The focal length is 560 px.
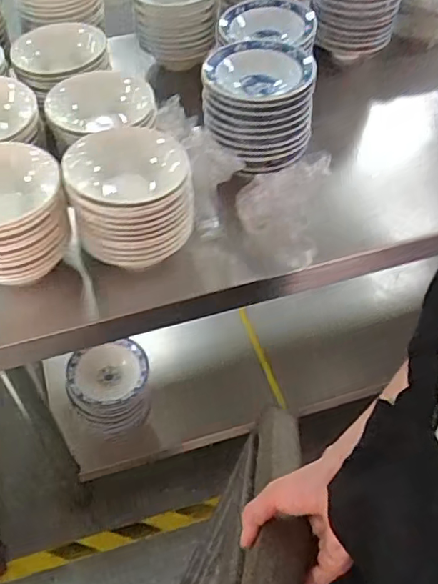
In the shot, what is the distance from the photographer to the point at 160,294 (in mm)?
852

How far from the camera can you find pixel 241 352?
1.51 metres

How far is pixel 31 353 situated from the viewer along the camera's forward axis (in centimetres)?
81.9

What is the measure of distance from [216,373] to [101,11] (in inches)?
34.48

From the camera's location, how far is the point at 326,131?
134.1cm

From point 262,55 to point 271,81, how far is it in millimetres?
61

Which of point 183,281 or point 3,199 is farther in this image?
point 183,281

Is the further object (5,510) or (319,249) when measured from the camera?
(5,510)

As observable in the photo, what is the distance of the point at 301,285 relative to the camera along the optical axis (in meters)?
0.93

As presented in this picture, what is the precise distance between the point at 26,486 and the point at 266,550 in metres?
1.17

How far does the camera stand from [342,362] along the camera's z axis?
1.55 m

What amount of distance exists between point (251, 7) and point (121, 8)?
123.7cm

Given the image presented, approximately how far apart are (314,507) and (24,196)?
55.6cm

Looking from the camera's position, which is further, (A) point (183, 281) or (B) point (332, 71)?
(B) point (332, 71)

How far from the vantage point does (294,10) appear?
3.668 feet

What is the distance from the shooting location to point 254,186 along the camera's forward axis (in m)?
0.92

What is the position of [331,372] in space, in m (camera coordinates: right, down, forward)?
(0.304, 0.218, 1.544)

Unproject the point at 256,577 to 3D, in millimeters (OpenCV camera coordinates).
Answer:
(31, 236, 467)

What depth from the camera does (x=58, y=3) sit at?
107.0 centimetres

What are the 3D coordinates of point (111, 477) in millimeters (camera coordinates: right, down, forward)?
(-276, 473, 1426)

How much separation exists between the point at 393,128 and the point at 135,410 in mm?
921

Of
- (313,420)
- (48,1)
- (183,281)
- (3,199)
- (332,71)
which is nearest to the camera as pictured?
(3,199)

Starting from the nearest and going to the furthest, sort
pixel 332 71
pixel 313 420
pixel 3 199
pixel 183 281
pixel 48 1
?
1. pixel 3 199
2. pixel 183 281
3. pixel 48 1
4. pixel 332 71
5. pixel 313 420
